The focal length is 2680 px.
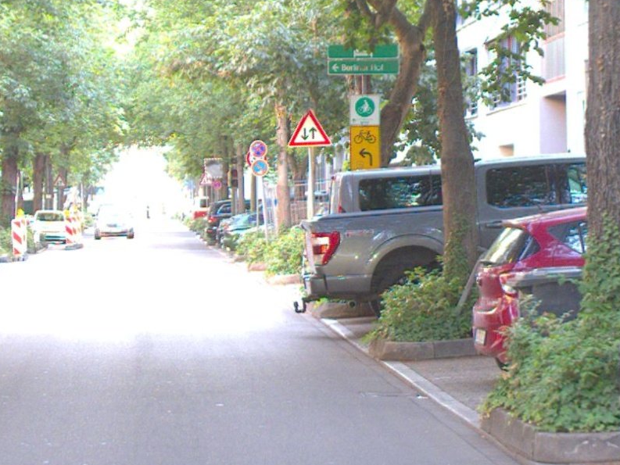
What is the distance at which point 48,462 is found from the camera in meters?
16.1

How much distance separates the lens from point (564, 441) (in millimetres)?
15972

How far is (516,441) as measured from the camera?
58.8ft

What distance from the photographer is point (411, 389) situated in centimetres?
2284

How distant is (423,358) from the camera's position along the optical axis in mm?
26506

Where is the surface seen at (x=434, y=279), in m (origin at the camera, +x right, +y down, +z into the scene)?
(1.31, 0.49, 28.29)

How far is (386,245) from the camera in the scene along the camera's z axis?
31.6 meters

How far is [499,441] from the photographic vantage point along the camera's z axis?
17992 millimetres

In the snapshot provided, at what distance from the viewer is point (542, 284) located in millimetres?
19957

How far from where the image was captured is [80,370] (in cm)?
2518
